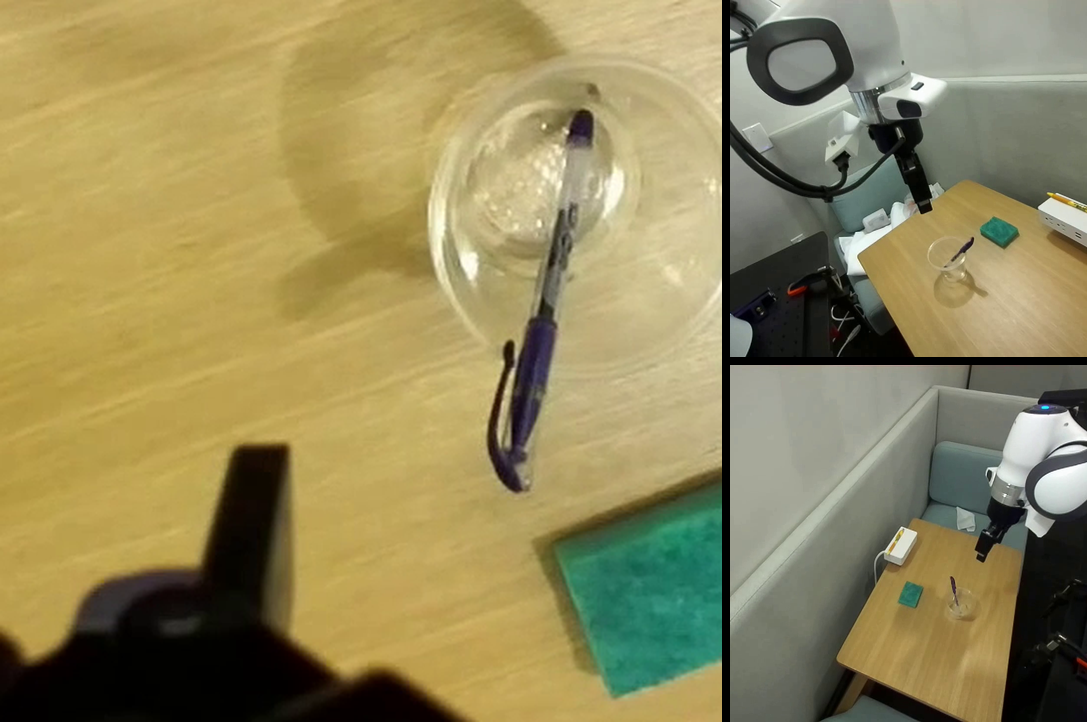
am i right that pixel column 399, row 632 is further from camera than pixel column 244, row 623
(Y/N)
Y
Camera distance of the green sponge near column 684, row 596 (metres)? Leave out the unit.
0.471
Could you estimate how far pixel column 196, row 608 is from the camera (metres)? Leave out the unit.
0.116
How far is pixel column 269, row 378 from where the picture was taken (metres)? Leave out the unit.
0.445
